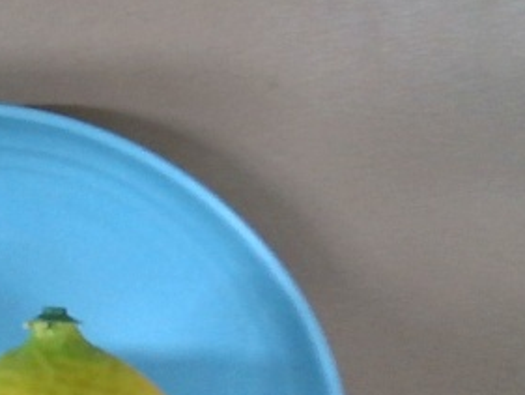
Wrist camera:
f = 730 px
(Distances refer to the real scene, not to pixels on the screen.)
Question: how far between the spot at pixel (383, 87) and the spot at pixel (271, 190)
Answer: About 4.0 cm.

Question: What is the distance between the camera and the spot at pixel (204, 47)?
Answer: About 19.2 cm.

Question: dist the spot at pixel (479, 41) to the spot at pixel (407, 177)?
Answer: About 3.8 cm.

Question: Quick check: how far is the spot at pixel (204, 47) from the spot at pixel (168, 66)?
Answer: About 1.1 cm.

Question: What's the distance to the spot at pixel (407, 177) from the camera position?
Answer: About 20.4 cm.

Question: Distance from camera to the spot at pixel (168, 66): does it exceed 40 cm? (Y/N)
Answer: N.

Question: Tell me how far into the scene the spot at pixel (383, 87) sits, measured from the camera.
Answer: About 19.8 cm.

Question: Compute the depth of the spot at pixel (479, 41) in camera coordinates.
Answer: About 19.7 cm.

